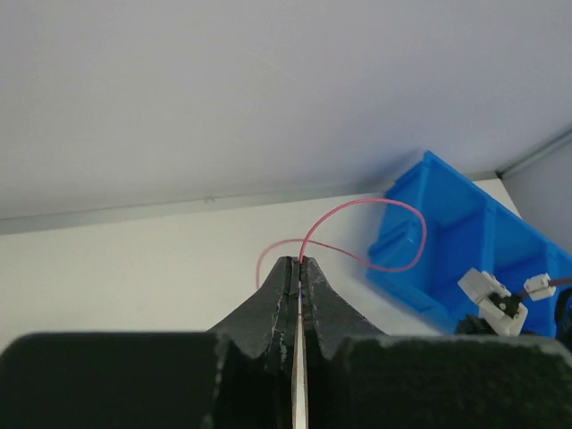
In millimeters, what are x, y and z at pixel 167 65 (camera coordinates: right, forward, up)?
(-104, 344, 131)

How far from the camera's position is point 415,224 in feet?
1.911

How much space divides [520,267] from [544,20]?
0.453m

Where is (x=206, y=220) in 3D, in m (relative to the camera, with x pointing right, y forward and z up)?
(-0.116, 0.573, -0.008)

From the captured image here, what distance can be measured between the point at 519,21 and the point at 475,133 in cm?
26.7

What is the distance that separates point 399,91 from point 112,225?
0.416 m

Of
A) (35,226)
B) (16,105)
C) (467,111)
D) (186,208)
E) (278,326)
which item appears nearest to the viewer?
(278,326)

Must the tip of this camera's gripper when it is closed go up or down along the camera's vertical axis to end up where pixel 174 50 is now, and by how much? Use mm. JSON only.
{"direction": "up", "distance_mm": 158}

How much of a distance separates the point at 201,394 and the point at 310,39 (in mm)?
393

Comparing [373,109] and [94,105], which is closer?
[94,105]

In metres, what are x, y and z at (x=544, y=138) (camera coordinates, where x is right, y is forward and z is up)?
(0.588, 0.847, 0.172)

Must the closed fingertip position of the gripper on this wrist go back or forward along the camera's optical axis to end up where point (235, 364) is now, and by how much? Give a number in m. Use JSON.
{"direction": "back", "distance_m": 0.113}

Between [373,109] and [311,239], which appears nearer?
[373,109]

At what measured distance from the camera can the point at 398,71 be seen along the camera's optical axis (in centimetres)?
46.9

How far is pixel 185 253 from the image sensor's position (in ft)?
1.757

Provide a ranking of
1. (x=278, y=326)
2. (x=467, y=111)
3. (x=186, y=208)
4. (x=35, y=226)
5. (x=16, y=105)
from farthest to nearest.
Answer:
1. (x=467, y=111)
2. (x=186, y=208)
3. (x=35, y=226)
4. (x=16, y=105)
5. (x=278, y=326)

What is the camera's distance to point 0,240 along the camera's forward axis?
0.452 m

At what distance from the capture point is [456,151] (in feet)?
2.441

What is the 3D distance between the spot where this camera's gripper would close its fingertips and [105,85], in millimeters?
281

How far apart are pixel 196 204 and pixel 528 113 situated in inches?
24.53

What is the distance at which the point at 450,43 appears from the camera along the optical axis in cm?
45.5

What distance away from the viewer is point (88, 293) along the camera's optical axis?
18.22 inches

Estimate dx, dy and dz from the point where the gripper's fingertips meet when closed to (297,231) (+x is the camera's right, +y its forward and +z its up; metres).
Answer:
(0.013, 0.481, -0.009)

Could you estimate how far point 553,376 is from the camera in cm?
2.9

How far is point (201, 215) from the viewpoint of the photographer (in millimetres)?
574

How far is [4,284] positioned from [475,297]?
1.638 ft

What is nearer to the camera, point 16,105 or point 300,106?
point 16,105
